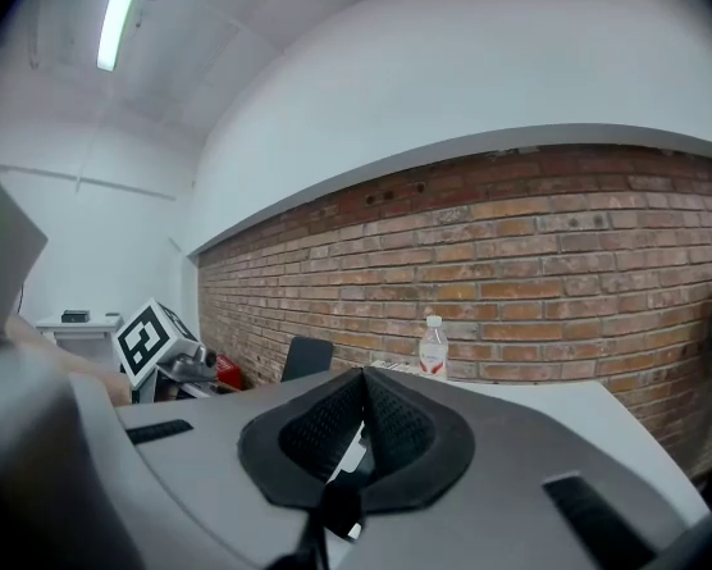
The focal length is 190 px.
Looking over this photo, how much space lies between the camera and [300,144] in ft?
2.363

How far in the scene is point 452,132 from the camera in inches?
15.47

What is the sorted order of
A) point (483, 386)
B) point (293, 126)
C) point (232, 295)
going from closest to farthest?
point (483, 386), point (293, 126), point (232, 295)

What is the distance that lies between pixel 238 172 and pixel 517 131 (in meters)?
1.473

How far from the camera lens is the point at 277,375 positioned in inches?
40.42

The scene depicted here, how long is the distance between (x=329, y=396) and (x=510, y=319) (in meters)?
0.577

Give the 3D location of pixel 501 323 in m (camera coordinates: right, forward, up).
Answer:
(0.404, 0.461, -0.113)

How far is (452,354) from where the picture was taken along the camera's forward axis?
535mm

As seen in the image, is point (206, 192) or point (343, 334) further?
point (206, 192)

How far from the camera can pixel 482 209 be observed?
48.5cm

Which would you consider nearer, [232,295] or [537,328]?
[537,328]

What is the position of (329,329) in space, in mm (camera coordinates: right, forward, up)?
(-110, 802, -189)

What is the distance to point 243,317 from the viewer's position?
124.4cm

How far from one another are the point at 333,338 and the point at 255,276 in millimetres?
708

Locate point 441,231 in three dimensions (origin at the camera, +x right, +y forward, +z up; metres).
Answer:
(0.265, 0.556, 0.166)

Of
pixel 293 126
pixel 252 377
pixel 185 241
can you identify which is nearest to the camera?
pixel 293 126

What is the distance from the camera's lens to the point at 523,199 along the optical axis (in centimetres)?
41.7

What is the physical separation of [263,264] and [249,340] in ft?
1.745

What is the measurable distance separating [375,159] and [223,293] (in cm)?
159.1

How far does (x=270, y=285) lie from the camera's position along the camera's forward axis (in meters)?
1.047

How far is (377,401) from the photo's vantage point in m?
0.086

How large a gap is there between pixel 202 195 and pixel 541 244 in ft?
8.386

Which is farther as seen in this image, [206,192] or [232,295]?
[206,192]
